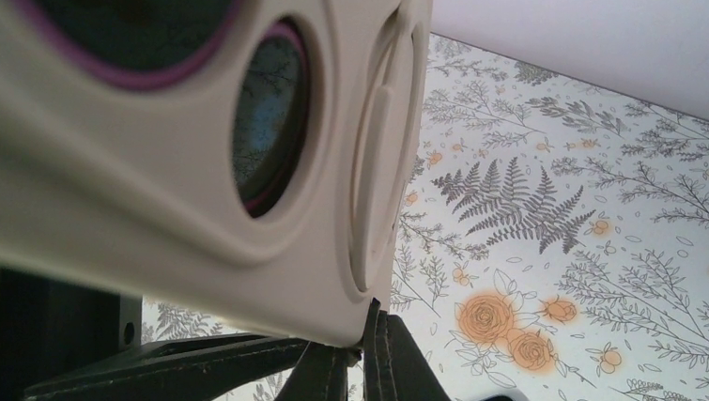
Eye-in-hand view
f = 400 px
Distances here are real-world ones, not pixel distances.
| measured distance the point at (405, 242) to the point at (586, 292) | 16.3cm |
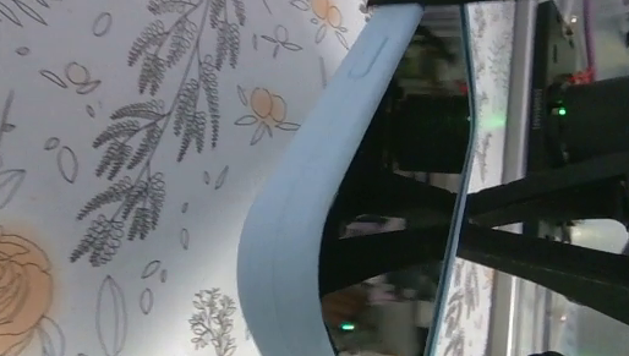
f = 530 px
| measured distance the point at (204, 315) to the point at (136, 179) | 4.6cm |
